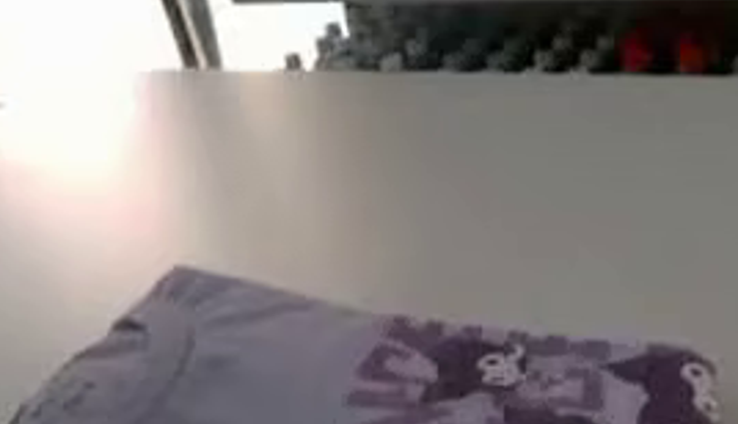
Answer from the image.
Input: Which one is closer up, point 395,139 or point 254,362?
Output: point 254,362
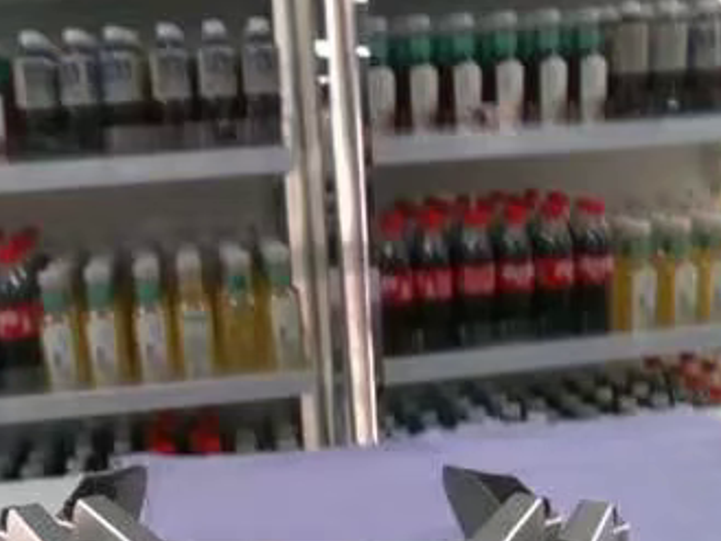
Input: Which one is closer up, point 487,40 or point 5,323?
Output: point 5,323
